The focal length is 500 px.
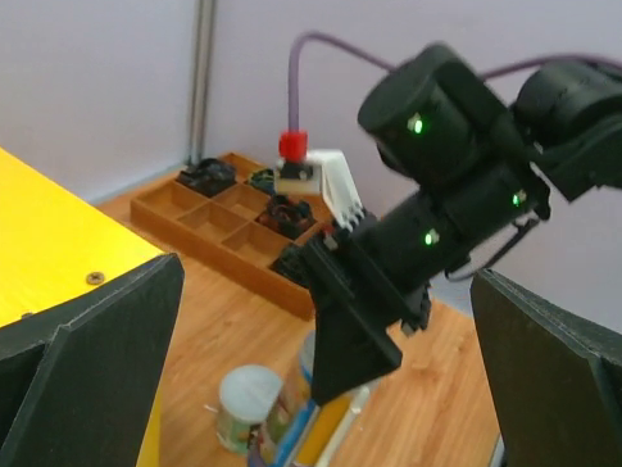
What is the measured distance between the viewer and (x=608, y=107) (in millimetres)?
267

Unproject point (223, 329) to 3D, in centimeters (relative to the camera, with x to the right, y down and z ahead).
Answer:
(-11.7, 12.8, 68.5)

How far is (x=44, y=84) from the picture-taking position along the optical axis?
28.09 inches

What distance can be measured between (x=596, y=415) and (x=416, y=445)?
0.56 m

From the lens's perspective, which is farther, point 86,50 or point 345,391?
point 86,50

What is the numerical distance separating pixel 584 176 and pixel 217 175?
0.69 m

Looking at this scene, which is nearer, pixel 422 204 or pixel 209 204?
pixel 422 204

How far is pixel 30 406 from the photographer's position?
7.9 centimetres

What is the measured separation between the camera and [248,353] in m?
0.66

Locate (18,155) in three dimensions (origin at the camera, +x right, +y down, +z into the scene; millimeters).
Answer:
(-427, -114, 736)

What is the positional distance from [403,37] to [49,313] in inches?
29.20

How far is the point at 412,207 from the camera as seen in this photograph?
33.3 cm

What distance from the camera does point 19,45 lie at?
66.0cm

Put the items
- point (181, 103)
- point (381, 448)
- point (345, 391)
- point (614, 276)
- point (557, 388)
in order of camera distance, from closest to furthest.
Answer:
point (557, 388)
point (345, 391)
point (381, 448)
point (614, 276)
point (181, 103)

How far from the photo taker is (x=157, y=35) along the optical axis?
2.751 feet

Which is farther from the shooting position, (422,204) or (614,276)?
(614,276)

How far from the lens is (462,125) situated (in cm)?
28.5

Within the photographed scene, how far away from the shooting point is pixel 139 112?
89.0cm

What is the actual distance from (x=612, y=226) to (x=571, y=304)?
0.15 metres

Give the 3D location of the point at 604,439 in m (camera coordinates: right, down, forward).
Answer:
(0.045, 0.032, 0.076)

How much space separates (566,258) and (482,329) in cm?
71.8

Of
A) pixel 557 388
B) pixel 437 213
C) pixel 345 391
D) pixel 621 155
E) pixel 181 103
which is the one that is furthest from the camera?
pixel 181 103

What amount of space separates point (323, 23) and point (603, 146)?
0.62m
